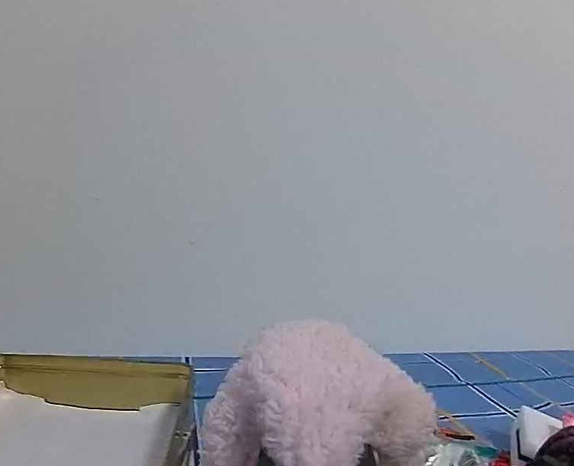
point (x=176, y=384) distance from lens:
0.340 meters
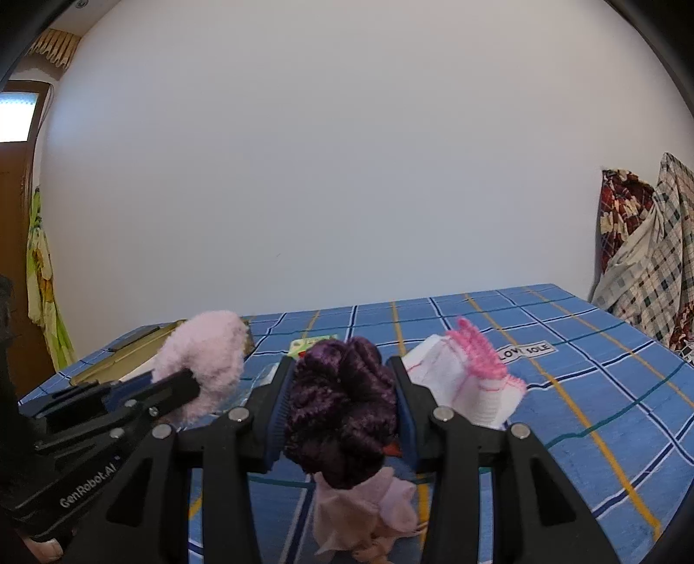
point (x=198, y=196) distance from lens:
0.473 meters
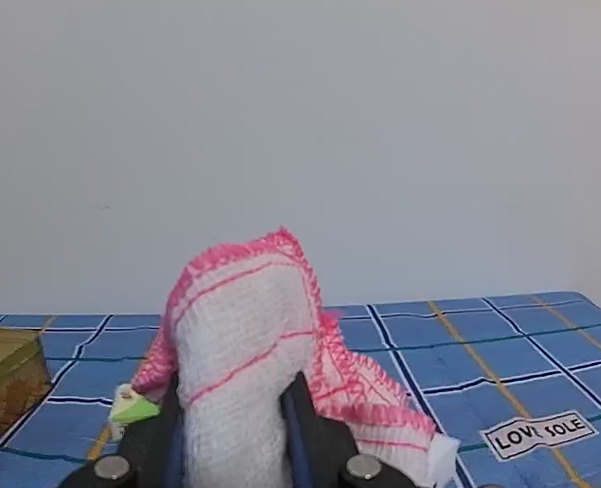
point (x=399, y=219) distance from lens:
0.466 meters
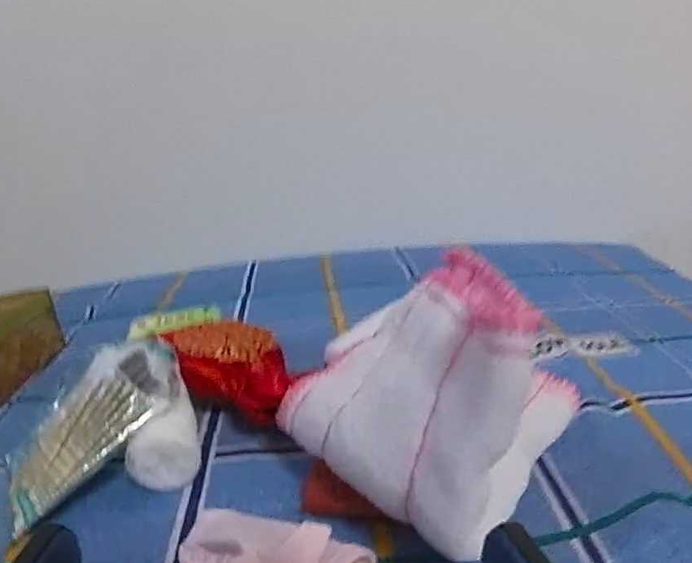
point (x=106, y=103) distance from lens:
0.454 meters
